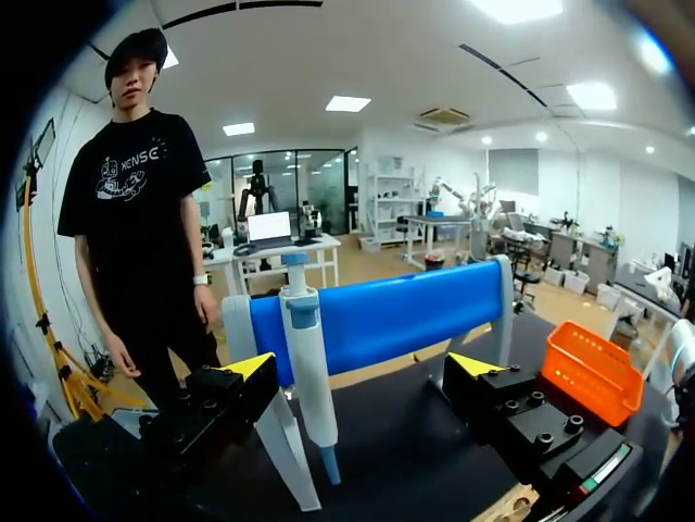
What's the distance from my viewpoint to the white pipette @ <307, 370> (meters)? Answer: 0.134 meters
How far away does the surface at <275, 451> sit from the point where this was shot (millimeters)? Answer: 150 millimeters
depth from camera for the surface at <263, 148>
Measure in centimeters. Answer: 464.4 centimeters
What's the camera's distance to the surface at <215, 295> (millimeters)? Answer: 2580 millimeters
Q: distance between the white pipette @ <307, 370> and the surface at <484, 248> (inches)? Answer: 114.3 inches
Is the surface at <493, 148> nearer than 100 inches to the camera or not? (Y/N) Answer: N
